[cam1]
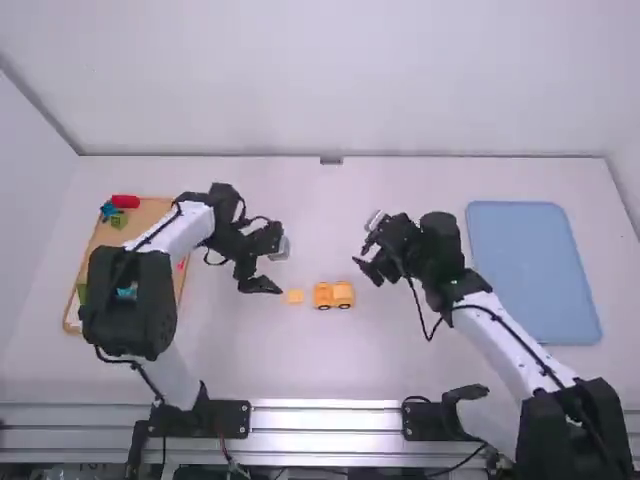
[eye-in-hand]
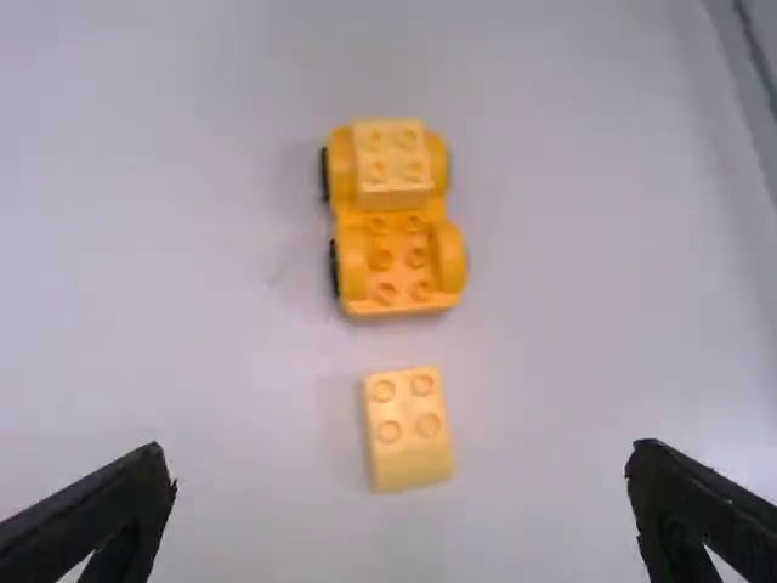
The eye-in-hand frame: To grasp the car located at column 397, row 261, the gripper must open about 0.053 meters.
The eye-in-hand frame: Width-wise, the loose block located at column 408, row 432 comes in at 0.034 meters.
